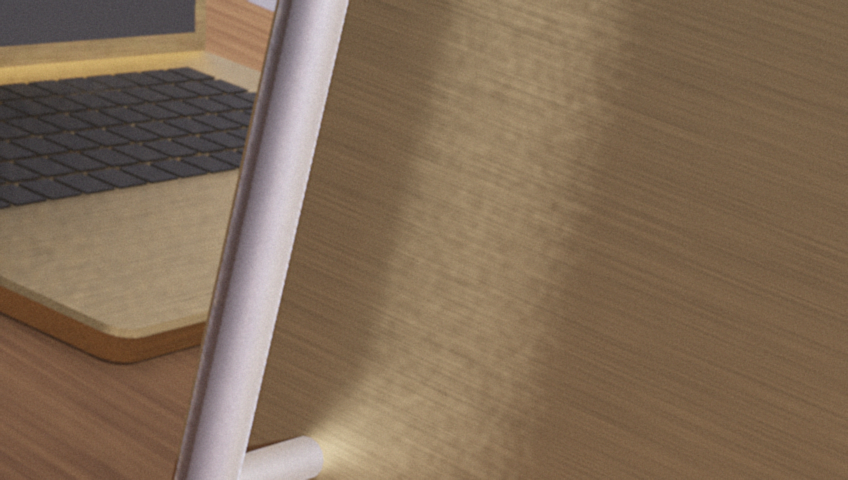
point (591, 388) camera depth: 15.0 in
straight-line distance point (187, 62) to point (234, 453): 26.2 in
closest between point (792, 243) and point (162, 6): point (792, 243)
